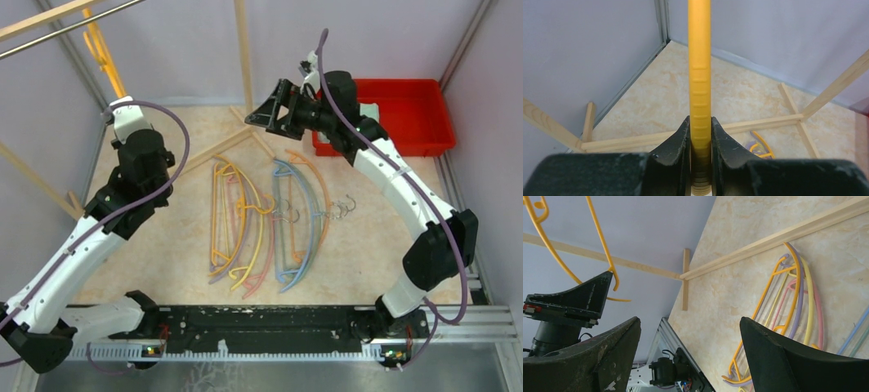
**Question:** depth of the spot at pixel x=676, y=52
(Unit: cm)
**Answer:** Approximately 69.1 centimetres

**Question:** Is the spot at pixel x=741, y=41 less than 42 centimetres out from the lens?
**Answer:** No

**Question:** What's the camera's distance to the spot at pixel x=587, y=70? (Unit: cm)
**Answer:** Approximately 48.2 centimetres

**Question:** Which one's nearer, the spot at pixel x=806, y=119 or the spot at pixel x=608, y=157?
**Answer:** The spot at pixel x=608, y=157

